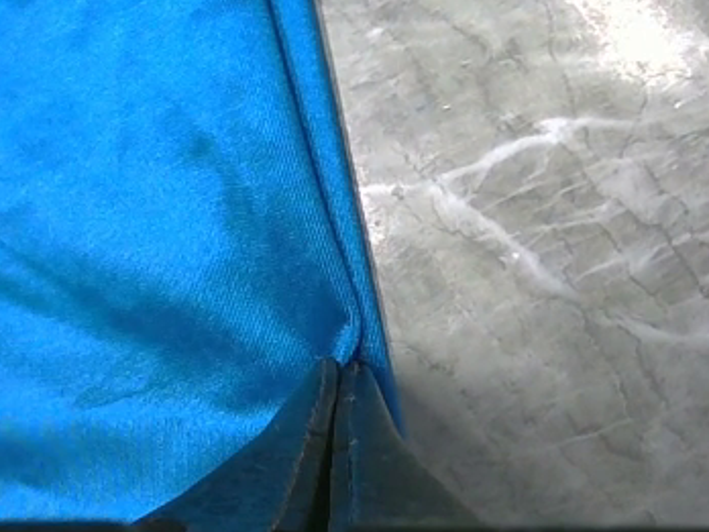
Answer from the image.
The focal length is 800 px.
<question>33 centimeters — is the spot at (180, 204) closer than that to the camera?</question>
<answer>yep</answer>
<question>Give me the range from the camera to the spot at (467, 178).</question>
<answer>Maybe 14.0 centimeters.</answer>
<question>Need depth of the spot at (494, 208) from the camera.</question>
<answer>Looks like 13.9 centimeters.</answer>
